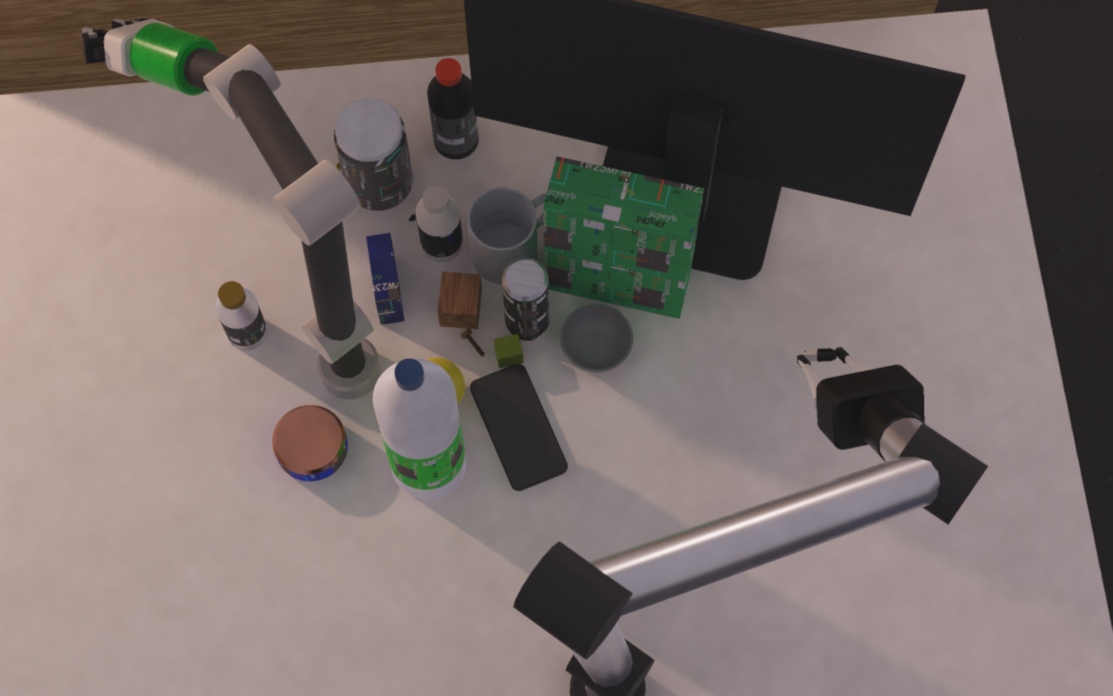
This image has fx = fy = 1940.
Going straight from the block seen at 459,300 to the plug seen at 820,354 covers 0.49 metres.
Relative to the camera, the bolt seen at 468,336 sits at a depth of 2.32 metres.
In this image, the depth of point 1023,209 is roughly 2.38 metres.
